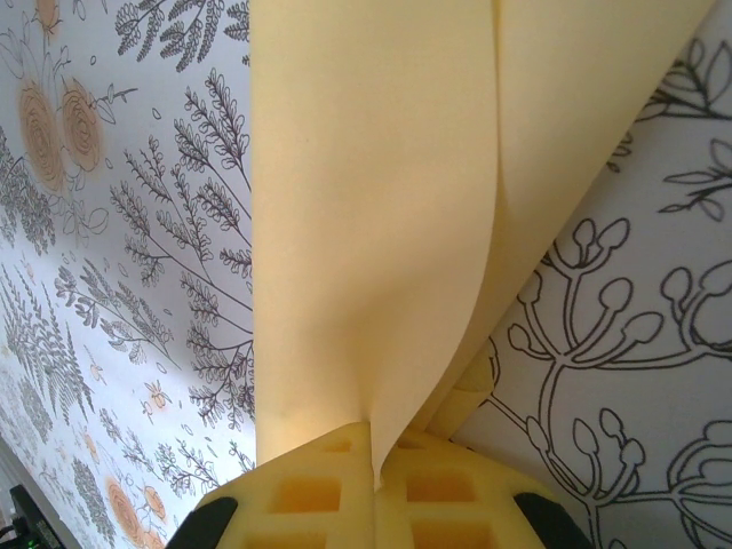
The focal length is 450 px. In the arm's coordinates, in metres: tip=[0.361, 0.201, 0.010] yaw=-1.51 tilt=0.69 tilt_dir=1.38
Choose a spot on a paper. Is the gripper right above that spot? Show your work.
Paper: at (376, 206)
Going straight down, the gripper lands at: (380, 440)
Error right in the picture ≈ 0.006 m
Error up in the picture ≈ 0.051 m
Picture right, in the arm's axes = (cos(yaw), sin(yaw)) = (cos(-1.51), sin(-1.51)) = (0.061, -0.998)
Picture up, in the arm's axes = (-sin(yaw), cos(yaw)) = (0.998, 0.061)
Move = error right * picture right + error up * picture up = 0.006 * (0.061, -0.998) + 0.051 * (0.998, 0.061) = (0.051, -0.003) m
Goal = tip + move = (0.361, 0.201) + (0.051, -0.003) = (0.412, 0.198) m
Distance to move = sqrt(0.051^2 + (-0.003)^2) = 0.051 m
Lined up (within 0.02 m)? 0.051 >= 0.02, so no
